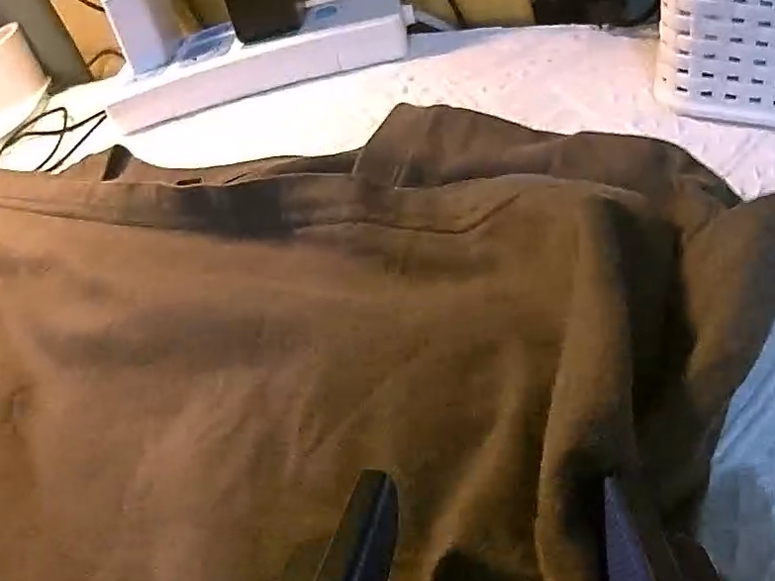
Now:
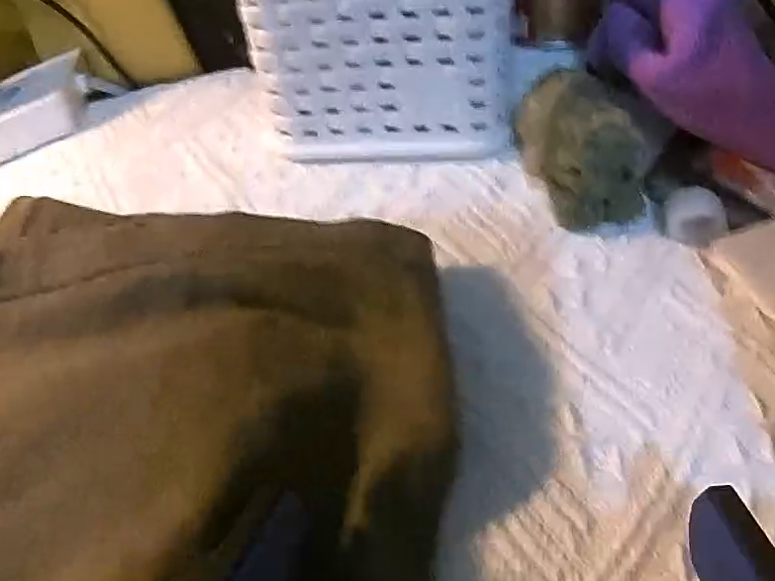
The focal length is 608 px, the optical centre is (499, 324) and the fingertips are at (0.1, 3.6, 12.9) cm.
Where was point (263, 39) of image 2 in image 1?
[688, 4]
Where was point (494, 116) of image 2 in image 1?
out of view
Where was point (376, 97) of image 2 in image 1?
[774, 74]
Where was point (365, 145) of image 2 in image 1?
[754, 112]
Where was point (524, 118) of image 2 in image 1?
out of view
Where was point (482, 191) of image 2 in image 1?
out of view
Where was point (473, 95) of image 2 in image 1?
out of view
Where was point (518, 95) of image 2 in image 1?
out of view
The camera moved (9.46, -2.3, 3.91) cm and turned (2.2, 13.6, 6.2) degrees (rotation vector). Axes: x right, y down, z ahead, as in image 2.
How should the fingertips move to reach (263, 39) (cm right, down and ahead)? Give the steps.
Match in image 1: (688, 4)
Lens distortion: too large to triangulate
Depth by eye ≈ 19.0 cm
Right of the camera ≈ -8.5 cm
Down from the camera ≈ -10.3 cm
From the fingertips = (right, down, depth) - fingertips = (-8.5, -10.3, 19.0) - (0.1, 3.6, 12.9) = (-8.6, -13.9, 6.1) cm
If I closed now, would that point be between the fingertips? no
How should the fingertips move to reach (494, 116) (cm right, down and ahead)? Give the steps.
Match in image 1: out of view, so can't triangulate
Depth by eye ≈ 21.9 cm
Right of the camera ≈ -0.2 cm
Down from the camera ≈ -7.8 cm
From the fingertips = (right, down, depth) - fingertips = (-0.2, -7.8, 21.9) - (0.1, 3.6, 12.9) = (-0.3, -11.4, 9.0) cm
If I closed now, would that point be between the fingertips? no
